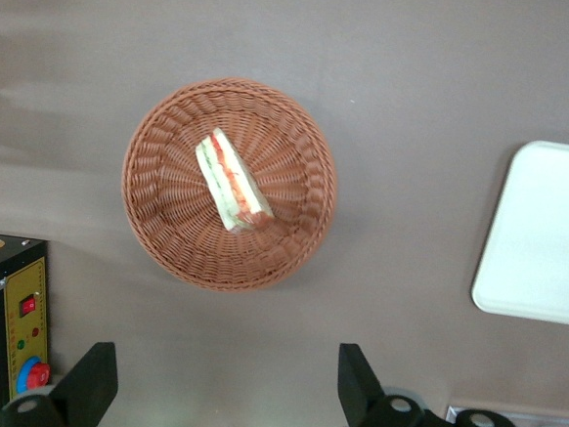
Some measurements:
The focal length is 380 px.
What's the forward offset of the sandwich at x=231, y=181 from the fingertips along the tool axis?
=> About 12.7 in, forward only.
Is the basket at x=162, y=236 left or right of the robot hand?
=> Pretty sure it's left.
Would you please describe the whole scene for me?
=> A wrapped sandwich lies in a round, reddish-brown wicker basket on a plain grey surface. A pale tray is partly in view on the right, and a black and yellow box with red controls is at the left edge. Black gripper fingers reach in from the bottom of the photo.
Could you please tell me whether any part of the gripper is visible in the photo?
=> Yes, two black gripper fingers are visible along the bottom edge.
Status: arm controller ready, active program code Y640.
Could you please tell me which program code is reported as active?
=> The active program code is Y640.
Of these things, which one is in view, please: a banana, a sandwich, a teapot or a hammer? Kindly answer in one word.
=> Sandwich
